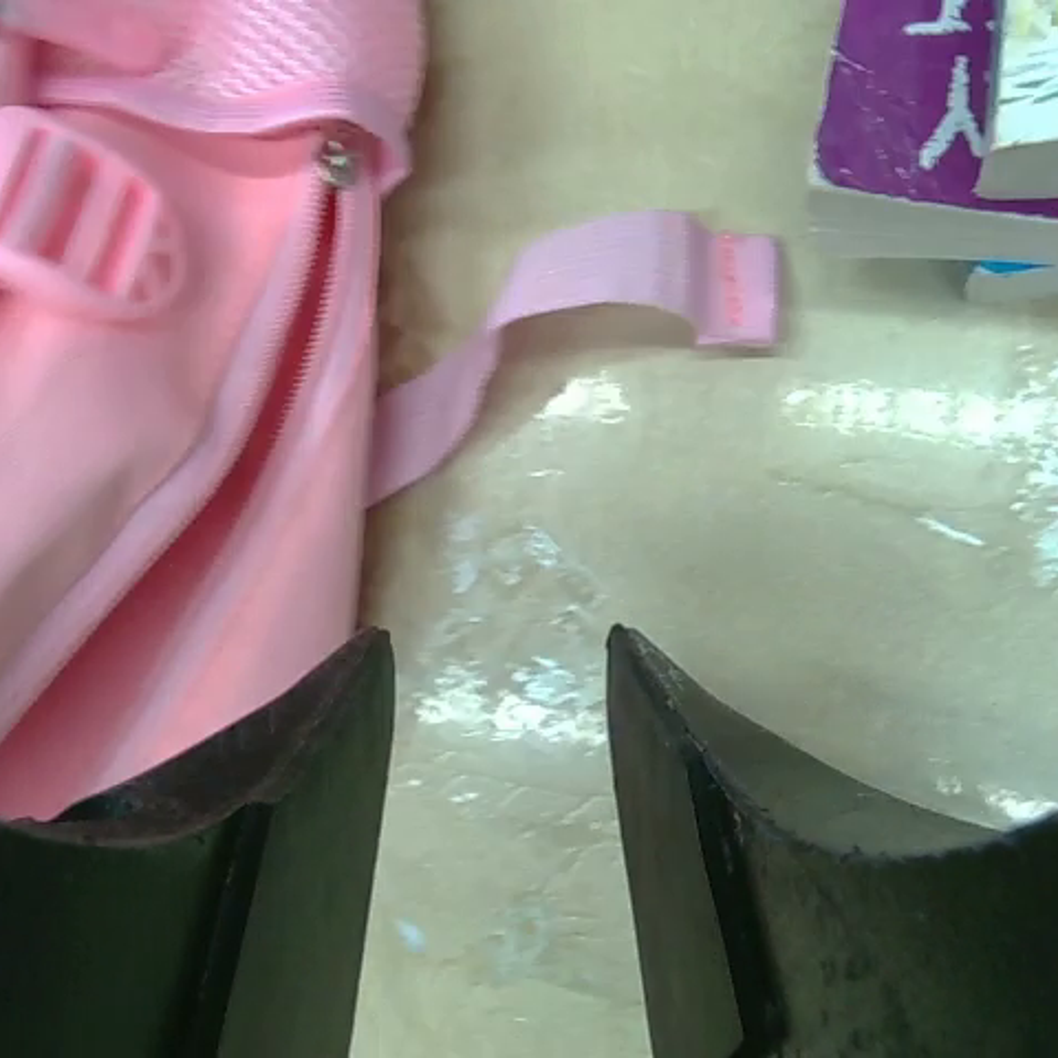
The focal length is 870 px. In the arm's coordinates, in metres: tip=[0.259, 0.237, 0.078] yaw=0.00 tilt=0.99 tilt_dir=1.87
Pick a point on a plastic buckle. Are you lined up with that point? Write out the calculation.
Plastic buckle: pixel (49, 214)
Going straight down, the gripper lands at: (611, 630)
Gap right in the image: about -0.086 m
Gap up in the image: about 0.083 m
Image right, in the arm's axes = (cos(yaw), sin(yaw)) = (cos(0.00), sin(0.00)) = (1.000, 0.000)
Image up, in the arm's axes = (-sin(yaw), cos(yaw)) = (0.000, 1.000)
Move = gap right * image right + gap up * image up = -0.086 * (1.000, 0.000) + 0.083 * (0.000, 1.000) = (-0.086, 0.083) m
Goal = tip + move = (0.259, 0.237) + (-0.086, 0.083) = (0.173, 0.320) m
Distance to move = sqrt((-0.086)^2 + 0.083^2) = 0.120 m
Lined up (within 0.02 m)? 0.120 >= 0.02, so no
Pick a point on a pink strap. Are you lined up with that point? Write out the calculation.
Pink strap: pixel (655, 258)
Going straight down, the gripper lands at: (611, 630)
Gap right in the image: about 0.017 m
Gap up in the image: about 0.082 m
Image right, in the arm's axes = (cos(yaw), sin(yaw)) = (cos(0.00), sin(0.00)) = (1.000, 0.000)
Image up, in the arm's axes = (-sin(yaw), cos(yaw)) = (0.000, 1.000)
Move = gap right * image right + gap up * image up = 0.017 * (1.000, 0.000) + 0.082 * (0.000, 1.000) = (0.017, 0.082) m
Goal = tip + move = (0.259, 0.237) + (0.017, 0.082) = (0.276, 0.319) m
Distance to move = sqrt(0.017^2 + 0.082^2) = 0.084 m
Lined up (within 0.02 m)? 0.084 >= 0.02, so no
